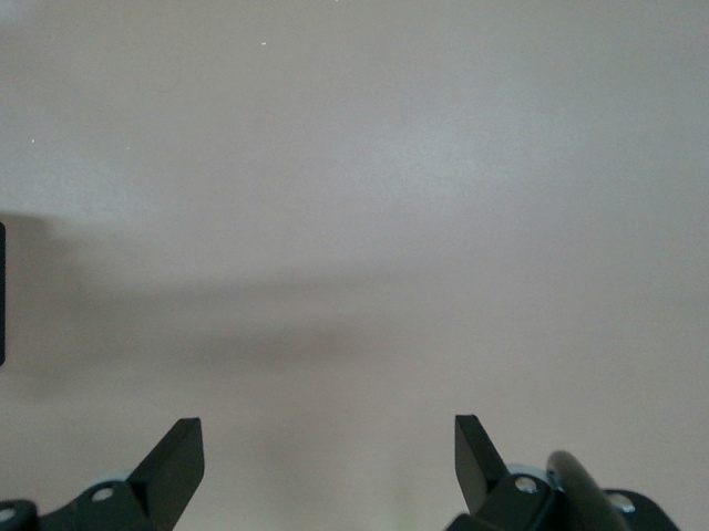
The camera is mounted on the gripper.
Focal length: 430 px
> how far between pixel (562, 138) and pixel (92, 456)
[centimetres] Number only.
85
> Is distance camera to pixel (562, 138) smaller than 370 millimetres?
No.
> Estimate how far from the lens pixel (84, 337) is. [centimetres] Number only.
65
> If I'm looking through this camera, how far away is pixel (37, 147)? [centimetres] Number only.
61
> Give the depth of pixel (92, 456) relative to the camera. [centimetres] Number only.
67
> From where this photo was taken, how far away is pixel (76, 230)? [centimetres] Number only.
62
